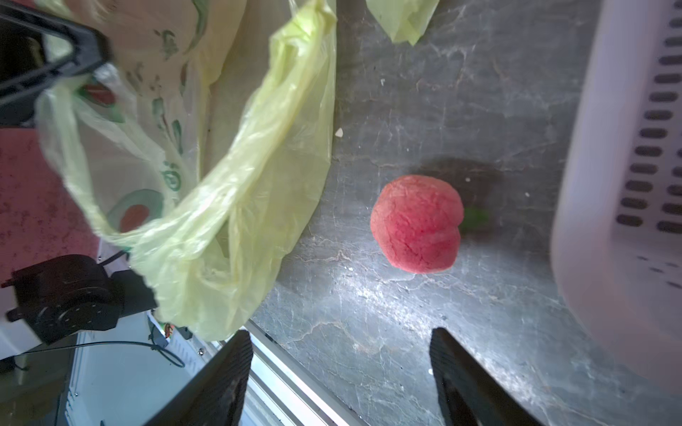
(1) whats closer to the camera the point at (403, 331) or the point at (502, 120)
Solution: the point at (502, 120)
(2) whats closer to the camera the point at (551, 34) or the point at (318, 382)
Solution: the point at (551, 34)
(3) whats closer to the camera the point at (82, 376) or the point at (617, 411)
Solution: the point at (617, 411)
